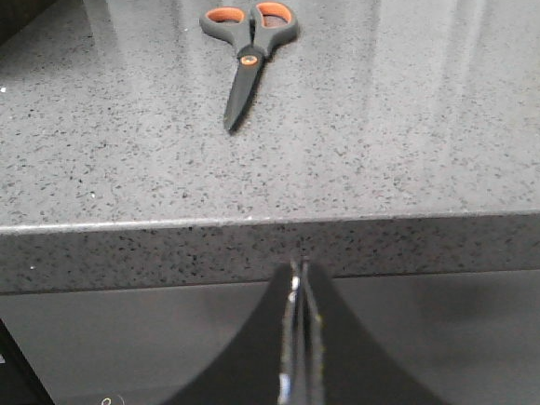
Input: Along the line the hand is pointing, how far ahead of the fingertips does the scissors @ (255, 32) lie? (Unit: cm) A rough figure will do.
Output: 26 cm.
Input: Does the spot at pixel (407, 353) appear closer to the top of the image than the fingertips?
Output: No.
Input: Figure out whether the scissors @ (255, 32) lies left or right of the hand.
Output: Left.
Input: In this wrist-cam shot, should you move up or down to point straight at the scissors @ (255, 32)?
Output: Up.
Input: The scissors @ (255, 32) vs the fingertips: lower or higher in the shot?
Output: Higher.
